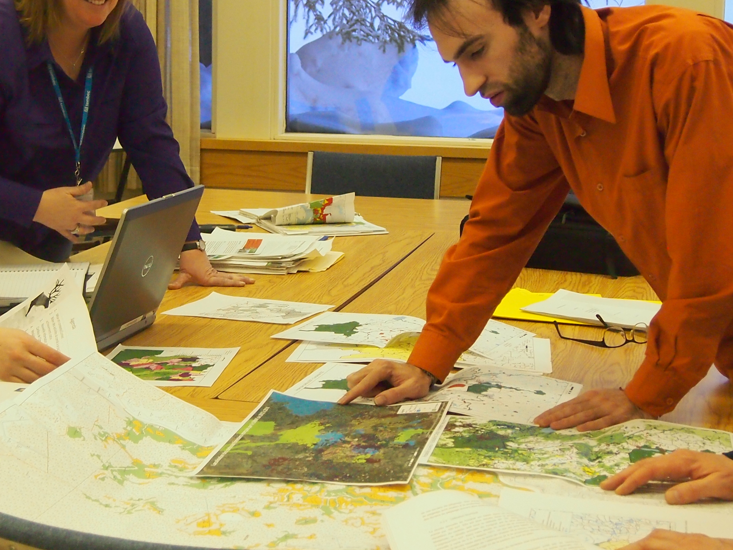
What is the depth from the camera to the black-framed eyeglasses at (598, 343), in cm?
198.8
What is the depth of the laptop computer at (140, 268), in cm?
187.2
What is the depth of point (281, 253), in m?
2.672
